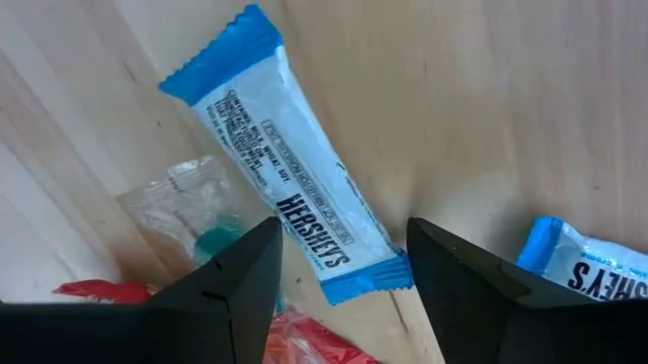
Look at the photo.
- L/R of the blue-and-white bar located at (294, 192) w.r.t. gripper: Left.
